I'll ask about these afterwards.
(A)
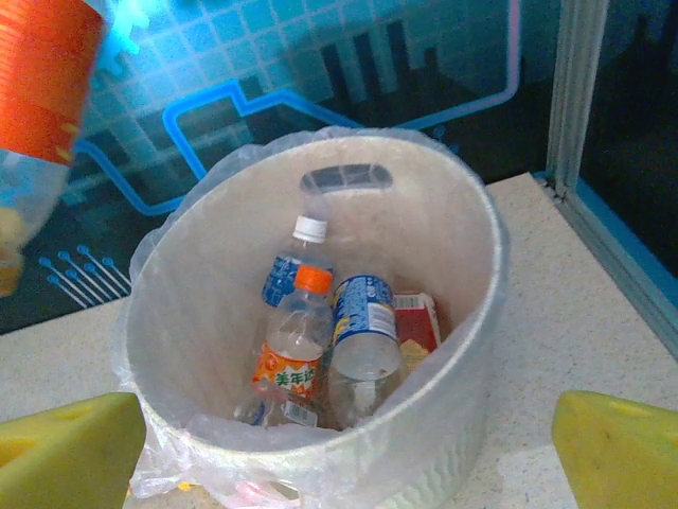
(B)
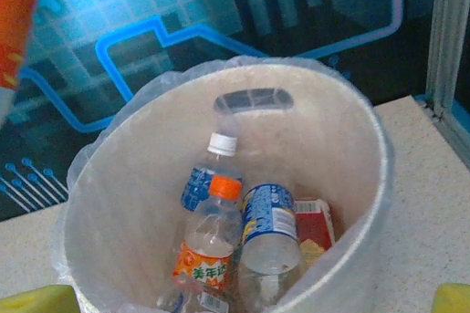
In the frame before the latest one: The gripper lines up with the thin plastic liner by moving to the left.
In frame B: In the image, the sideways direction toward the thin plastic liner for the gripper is left.
